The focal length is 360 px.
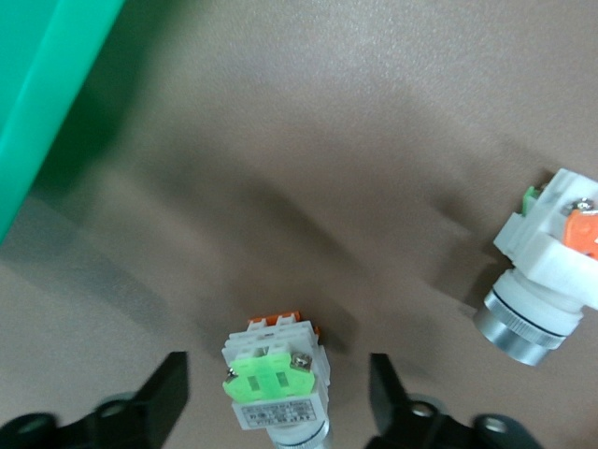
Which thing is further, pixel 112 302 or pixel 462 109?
pixel 112 302

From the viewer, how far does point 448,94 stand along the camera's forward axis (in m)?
0.123

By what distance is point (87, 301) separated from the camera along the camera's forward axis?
173 mm

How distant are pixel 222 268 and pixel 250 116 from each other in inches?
2.60

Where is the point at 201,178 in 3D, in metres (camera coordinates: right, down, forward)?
(-0.040, -0.020, 0.144)

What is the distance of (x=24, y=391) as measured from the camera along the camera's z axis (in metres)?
0.202

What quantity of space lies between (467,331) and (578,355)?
0.048 m

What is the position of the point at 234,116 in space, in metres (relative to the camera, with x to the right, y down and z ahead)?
(-0.025, -0.041, 0.134)

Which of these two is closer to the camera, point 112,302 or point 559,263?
point 559,263

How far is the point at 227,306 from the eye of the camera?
165 mm

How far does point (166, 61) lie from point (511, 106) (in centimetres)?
12.1

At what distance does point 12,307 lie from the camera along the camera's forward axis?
180 mm

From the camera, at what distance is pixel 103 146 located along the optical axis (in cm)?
14.2

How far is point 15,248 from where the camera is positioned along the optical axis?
165 mm

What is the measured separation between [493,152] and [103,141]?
14.7 cm

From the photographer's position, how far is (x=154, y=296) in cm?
16.8

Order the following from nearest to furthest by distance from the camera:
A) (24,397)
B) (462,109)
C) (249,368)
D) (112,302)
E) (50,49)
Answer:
(50,49) < (462,109) < (249,368) < (112,302) < (24,397)
